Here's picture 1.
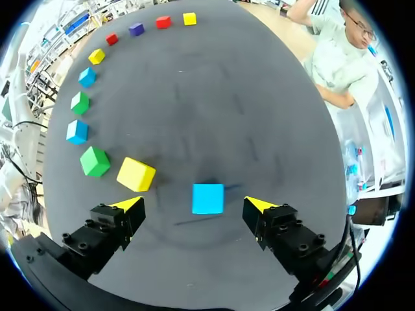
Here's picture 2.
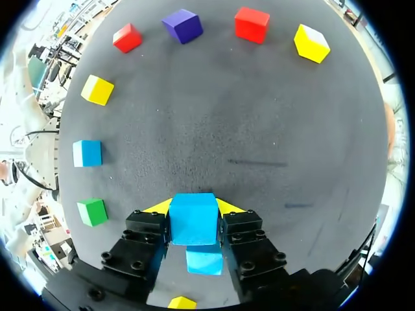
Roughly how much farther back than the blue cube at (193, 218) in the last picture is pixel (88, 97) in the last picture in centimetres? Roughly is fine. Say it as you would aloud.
Three centimetres
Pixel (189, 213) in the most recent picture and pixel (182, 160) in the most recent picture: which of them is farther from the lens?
Pixel (182, 160) in the most recent picture
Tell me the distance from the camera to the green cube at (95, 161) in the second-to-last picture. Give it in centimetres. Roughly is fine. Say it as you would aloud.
Fourteen centimetres
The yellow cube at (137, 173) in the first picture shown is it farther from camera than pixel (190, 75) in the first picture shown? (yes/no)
No
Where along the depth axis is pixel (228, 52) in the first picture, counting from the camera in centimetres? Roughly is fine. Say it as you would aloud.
Twenty-one centimetres
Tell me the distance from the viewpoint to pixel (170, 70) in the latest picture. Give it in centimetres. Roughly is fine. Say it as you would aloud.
Twelve centimetres
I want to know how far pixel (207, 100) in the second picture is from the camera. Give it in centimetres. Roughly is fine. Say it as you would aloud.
Eleven centimetres
